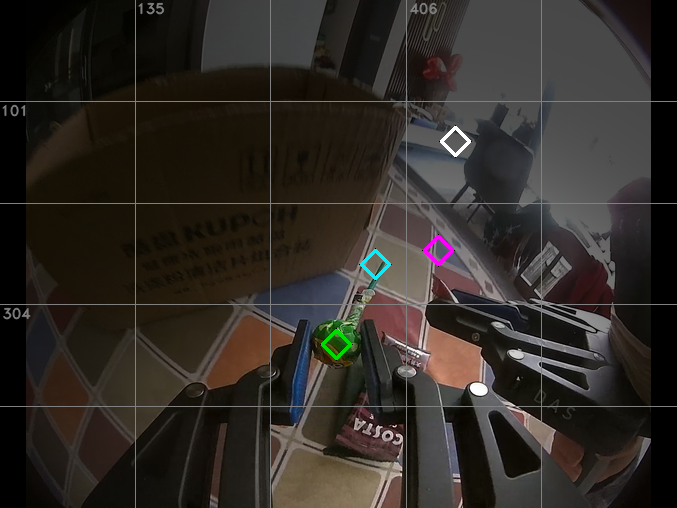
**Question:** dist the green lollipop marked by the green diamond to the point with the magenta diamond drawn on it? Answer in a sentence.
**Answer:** The 3D distance between the green lollipop marked by the green diamond and the point with the magenta diamond drawn on it comes to 221 mm.

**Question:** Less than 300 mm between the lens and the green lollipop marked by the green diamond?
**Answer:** Yes.

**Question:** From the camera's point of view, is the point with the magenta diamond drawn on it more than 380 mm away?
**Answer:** No.

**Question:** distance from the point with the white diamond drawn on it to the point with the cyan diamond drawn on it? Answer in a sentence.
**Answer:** As the crow flies, the point with the white diamond drawn on it to the point with the cyan diamond drawn on it is 2859 mm.

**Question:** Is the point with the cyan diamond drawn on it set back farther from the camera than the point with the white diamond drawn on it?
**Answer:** No.

